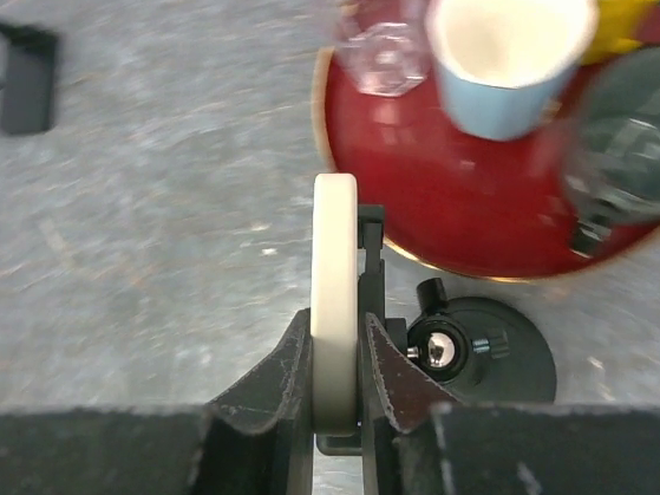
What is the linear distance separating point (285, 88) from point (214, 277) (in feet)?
0.596

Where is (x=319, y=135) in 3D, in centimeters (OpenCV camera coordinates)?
(-0.9, -9.7, 40.1)

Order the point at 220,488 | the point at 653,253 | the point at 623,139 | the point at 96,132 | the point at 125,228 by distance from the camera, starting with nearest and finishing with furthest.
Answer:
the point at 220,488, the point at 623,139, the point at 653,253, the point at 125,228, the point at 96,132

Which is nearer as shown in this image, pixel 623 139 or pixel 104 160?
pixel 623 139

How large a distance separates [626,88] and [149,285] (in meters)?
0.401

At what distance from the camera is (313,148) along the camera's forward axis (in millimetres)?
405

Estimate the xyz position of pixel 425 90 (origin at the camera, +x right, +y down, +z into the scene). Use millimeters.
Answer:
(79, -129, 379)

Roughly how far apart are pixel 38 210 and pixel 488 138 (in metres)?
0.444

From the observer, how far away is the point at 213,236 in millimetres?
419

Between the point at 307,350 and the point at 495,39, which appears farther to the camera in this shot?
the point at 495,39

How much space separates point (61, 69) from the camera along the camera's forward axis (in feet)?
1.651

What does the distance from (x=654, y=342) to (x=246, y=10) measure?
17.53 inches

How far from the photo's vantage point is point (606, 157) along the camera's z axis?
0.262m

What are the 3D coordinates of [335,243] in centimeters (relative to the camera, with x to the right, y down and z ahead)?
(0.2, -0.1, 12.4)

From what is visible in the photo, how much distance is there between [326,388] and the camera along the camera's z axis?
11.3 centimetres

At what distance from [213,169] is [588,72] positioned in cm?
32.1

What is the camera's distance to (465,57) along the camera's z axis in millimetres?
257

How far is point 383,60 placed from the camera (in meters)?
0.380

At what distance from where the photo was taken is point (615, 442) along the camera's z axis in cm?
3.1

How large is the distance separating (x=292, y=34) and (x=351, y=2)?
0.084 metres

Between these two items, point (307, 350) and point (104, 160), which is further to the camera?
point (104, 160)

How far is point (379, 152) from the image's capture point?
383mm

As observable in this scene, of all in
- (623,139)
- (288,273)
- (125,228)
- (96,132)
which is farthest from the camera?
(96,132)
